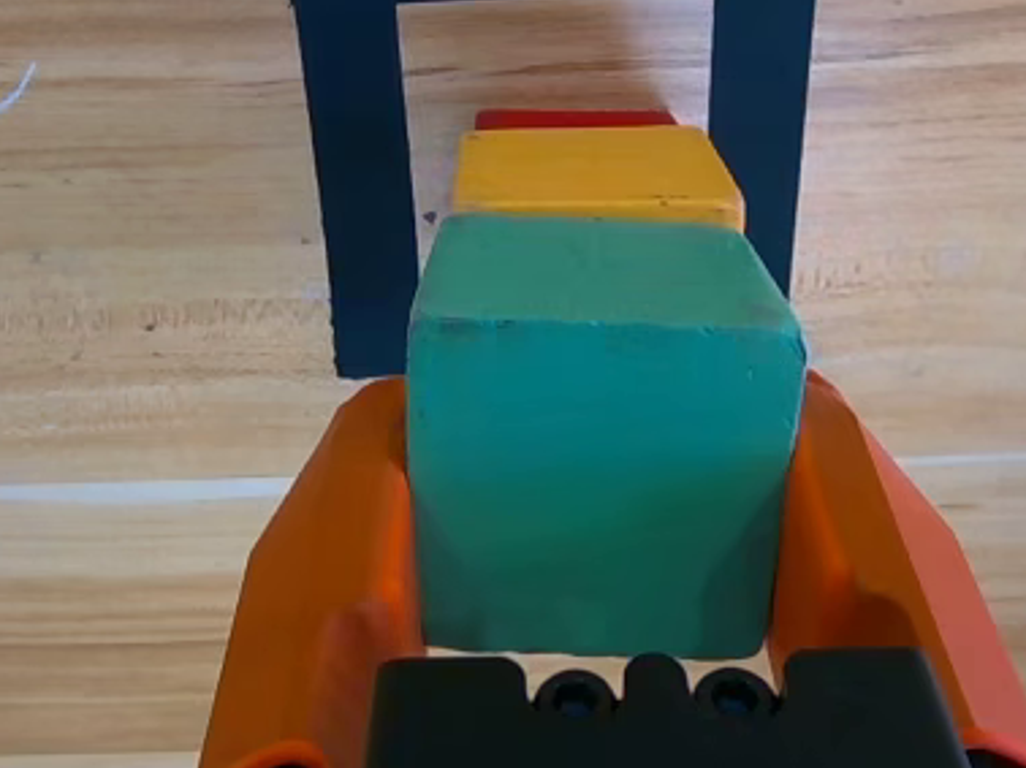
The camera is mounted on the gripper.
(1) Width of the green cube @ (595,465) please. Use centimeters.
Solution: roughly 4 centimeters
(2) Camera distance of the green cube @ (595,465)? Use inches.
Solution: roughly 4 inches
